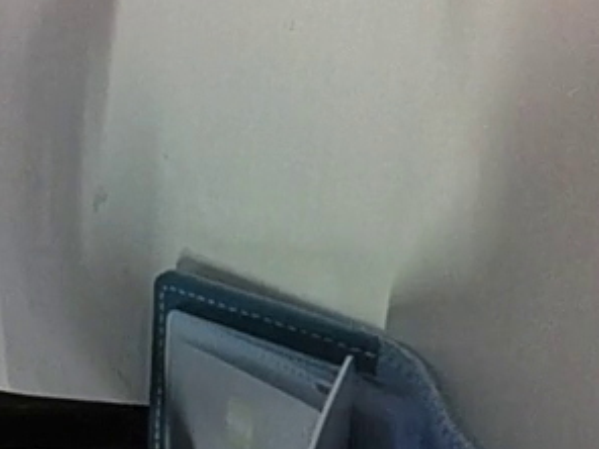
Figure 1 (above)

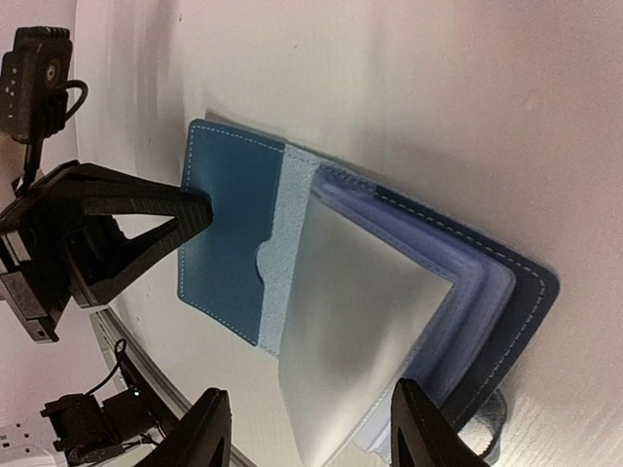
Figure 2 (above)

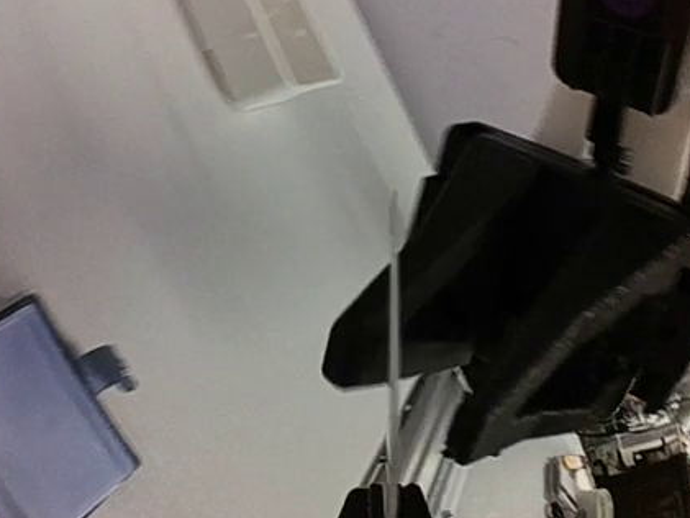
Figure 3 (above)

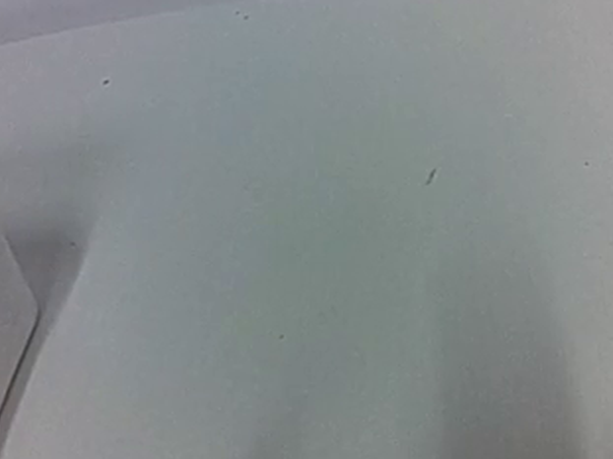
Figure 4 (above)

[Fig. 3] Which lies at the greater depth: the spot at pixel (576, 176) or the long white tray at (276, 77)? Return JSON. {"value": "long white tray at (276, 77)"}
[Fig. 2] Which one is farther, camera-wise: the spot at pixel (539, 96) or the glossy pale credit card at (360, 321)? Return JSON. {"value": "glossy pale credit card at (360, 321)"}
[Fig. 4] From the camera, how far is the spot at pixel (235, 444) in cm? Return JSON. {"value_cm": 20.1}
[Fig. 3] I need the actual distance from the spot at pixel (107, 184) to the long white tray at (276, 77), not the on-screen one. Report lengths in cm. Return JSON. {"value_cm": 16.2}
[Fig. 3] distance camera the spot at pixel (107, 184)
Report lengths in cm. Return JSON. {"value_cm": 31.6}
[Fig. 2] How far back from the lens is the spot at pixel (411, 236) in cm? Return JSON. {"value_cm": 8.9}
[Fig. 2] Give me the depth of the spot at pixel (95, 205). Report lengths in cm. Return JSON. {"value_cm": 13.0}
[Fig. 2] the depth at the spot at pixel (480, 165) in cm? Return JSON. {"value_cm": 7.8}
